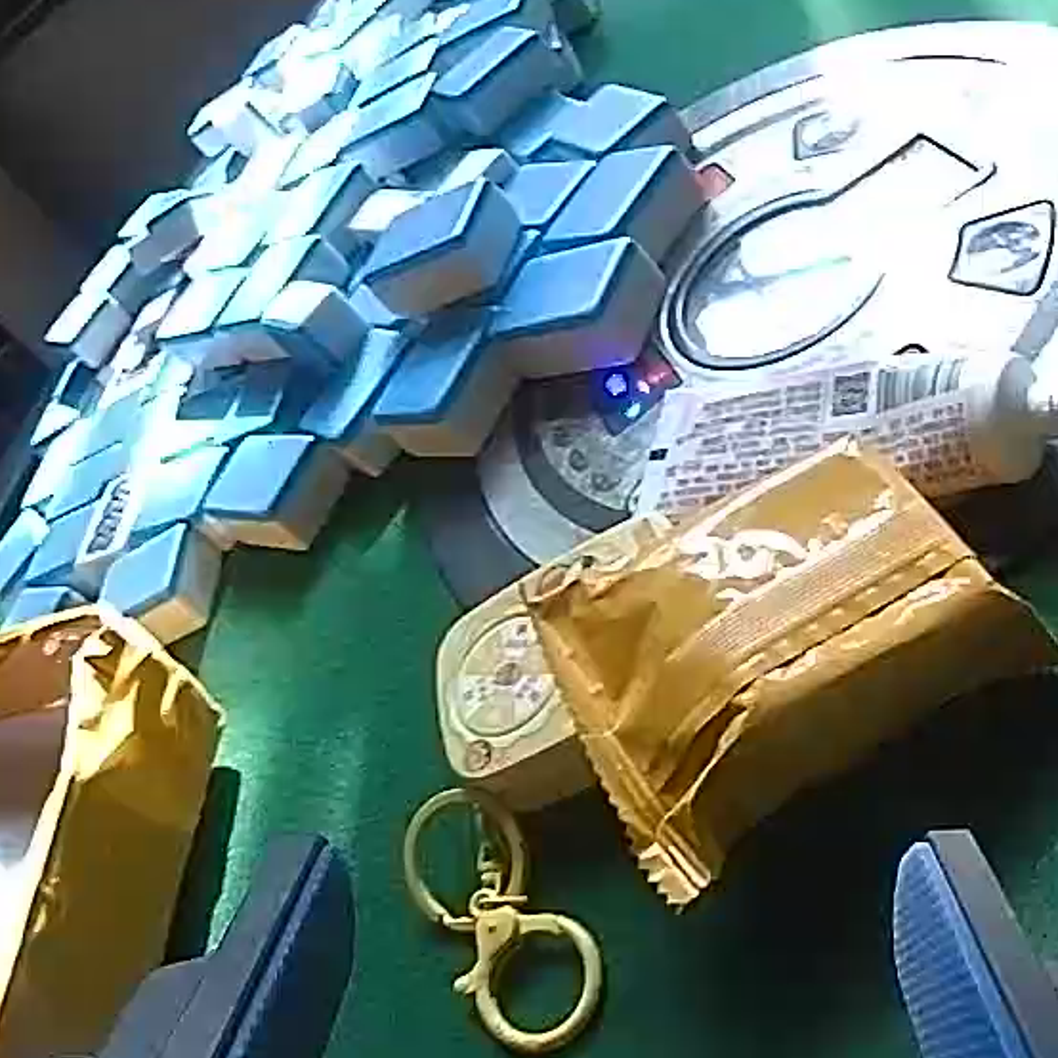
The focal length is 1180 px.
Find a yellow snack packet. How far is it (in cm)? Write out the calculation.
Location: (724, 655)
Edge pixels: (589, 751), (950, 525)
Apparent size = sqrt((950 - 589)**2 + (751 - 525)**2) = 426 px
Real size ~ 7.3 cm
Depth = focal length * real size / apparent size = 1180 * 7.3 / 426 = 20.2 cm
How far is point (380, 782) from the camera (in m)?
0.275
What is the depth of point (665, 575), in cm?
20.8
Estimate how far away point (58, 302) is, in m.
1.804
